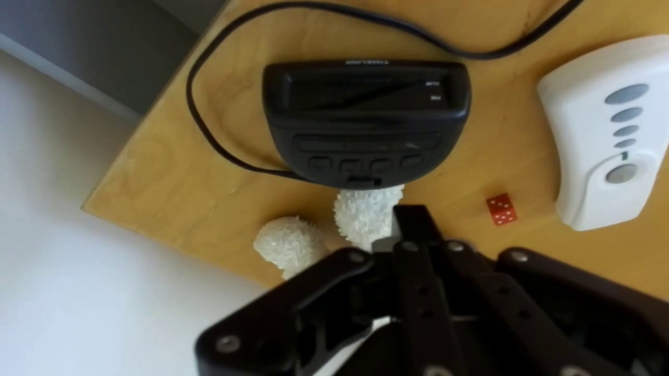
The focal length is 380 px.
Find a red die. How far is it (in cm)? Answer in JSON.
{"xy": [502, 210], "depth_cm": 26.7}
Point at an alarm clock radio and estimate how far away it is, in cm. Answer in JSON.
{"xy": [367, 124], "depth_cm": 17.2}
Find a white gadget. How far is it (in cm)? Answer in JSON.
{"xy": [591, 135], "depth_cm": 19.3}
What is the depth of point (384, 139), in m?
0.177
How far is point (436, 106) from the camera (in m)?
0.173
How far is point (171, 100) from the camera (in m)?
0.211
